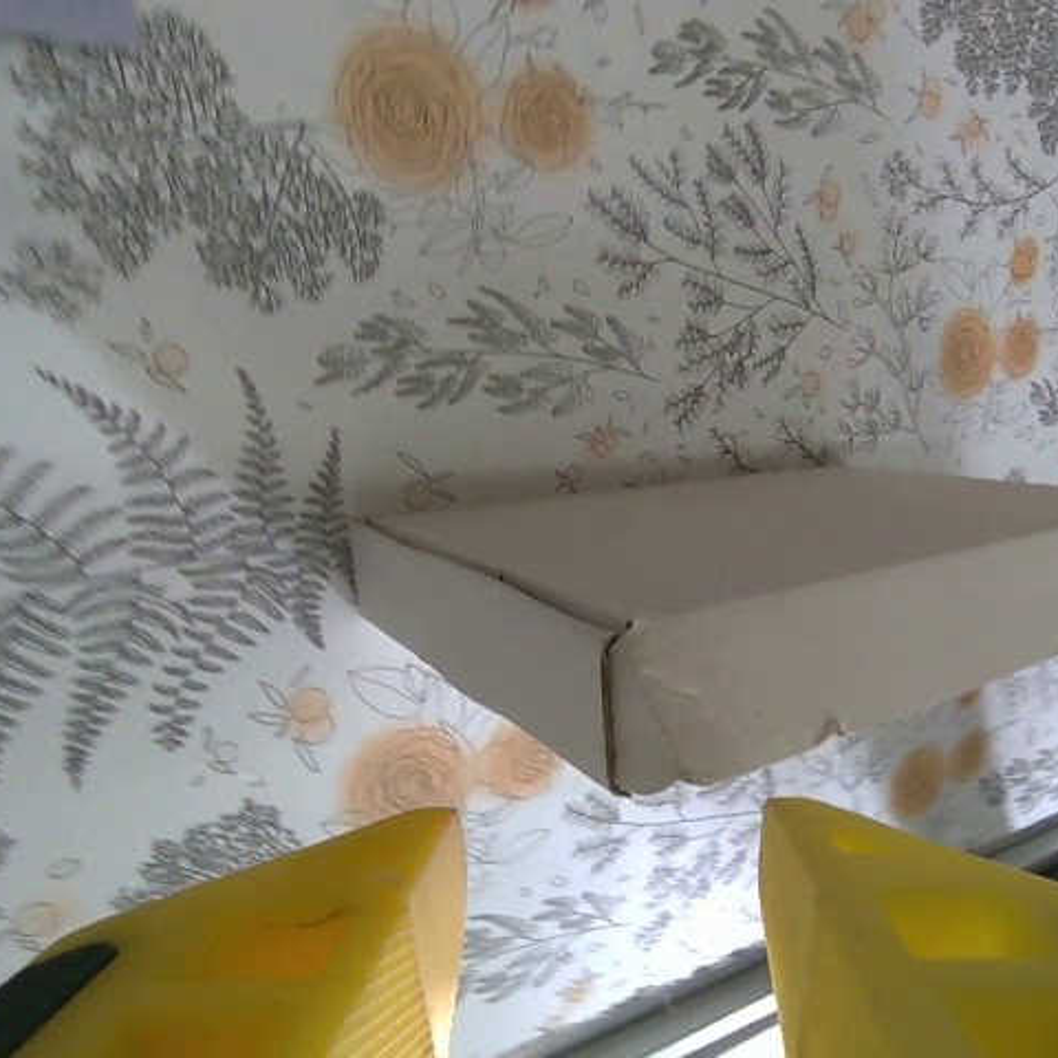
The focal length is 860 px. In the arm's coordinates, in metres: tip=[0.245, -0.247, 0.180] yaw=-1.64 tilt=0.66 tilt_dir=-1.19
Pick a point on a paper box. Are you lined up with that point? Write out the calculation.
Paper box: pixel (686, 629)
Going straight down, the gripper lands at: (254, 575)
Gap right in the image: about 0.034 m
Gap up in the image: about 0.011 m (measured in the arm's xy plane; from this camera angle, the point appears below the landing spot)
Image right, in the arm's axes = (cos(yaw), sin(yaw)) = (cos(-1.64), sin(-1.64)) = (-0.069, -0.998)
Image up, in the arm's axes = (-sin(yaw), cos(yaw)) = (0.998, -0.069)
Move = gap right * image right + gap up * image up = 0.034 * (-0.069, -0.998) + 0.011 * (0.998, -0.069) = (0.009, -0.035) m
New position = tip + move = (0.245, -0.247) + (0.009, -0.035) = (0.254, -0.282) m
Length of the move = sqrt(0.009^2 + (-0.035)^2) = 0.036 m
Lined up (within 0.02 m)? 0.036 >= 0.02, so no
